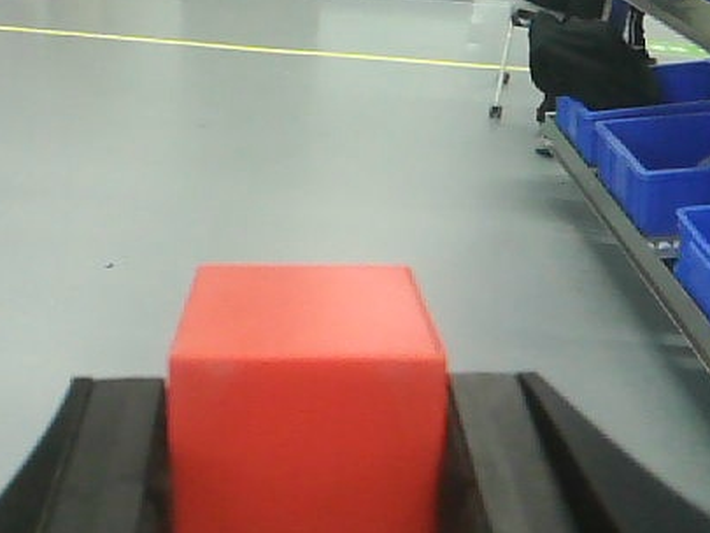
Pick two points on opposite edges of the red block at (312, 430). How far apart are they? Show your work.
Actual size ≈ 3.3 cm
Opposite edges: (169, 430), (444, 430)
Size in pixels = 444 − 169 = 275 px
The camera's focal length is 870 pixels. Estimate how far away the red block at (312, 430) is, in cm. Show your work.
Depth = focal length × actual size / size in pixels = 870 × 3.3 / 275 = 10.4 cm
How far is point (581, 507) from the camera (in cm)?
8.9
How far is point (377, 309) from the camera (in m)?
0.112
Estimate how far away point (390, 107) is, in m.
3.296
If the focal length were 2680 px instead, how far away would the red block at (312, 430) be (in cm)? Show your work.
Depth = focal length × actual size / size in pixels = 2680 × 3.3 / 275 = 32.2 cm
